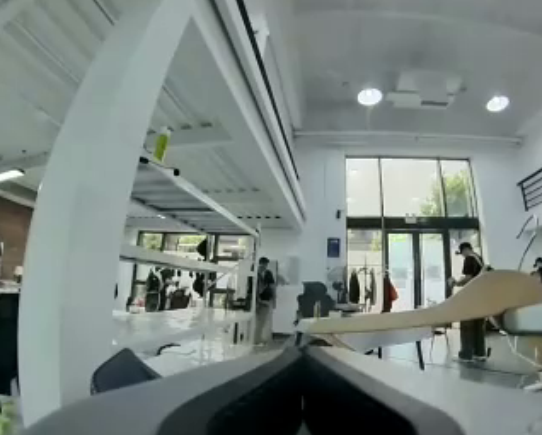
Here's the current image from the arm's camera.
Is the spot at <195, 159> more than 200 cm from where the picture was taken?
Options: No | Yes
Yes

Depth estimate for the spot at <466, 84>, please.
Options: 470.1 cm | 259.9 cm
470.1 cm

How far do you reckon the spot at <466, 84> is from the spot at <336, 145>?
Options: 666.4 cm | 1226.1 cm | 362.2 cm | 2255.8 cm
362.2 cm

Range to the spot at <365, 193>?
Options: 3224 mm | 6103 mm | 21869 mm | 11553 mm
6103 mm

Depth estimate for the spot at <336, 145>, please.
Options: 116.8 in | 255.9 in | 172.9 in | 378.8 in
255.9 in

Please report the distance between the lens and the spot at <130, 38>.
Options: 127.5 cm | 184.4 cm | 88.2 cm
88.2 cm

